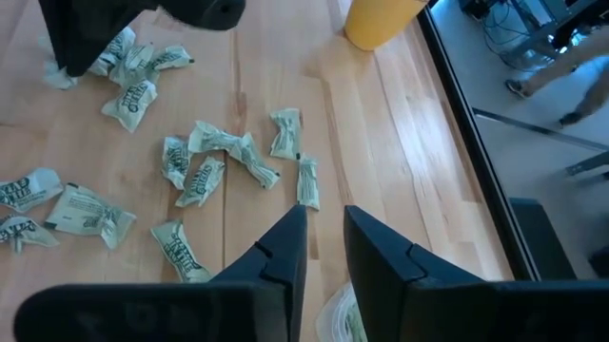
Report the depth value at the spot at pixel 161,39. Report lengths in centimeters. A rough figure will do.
31 cm.
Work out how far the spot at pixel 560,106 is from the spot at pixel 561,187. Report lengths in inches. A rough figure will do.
45 in.
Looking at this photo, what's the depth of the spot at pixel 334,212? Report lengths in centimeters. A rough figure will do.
31 cm.
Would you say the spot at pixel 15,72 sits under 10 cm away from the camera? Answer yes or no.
No.
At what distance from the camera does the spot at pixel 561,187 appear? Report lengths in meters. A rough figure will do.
2.28 m.
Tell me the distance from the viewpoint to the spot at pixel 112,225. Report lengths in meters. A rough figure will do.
0.22 m.
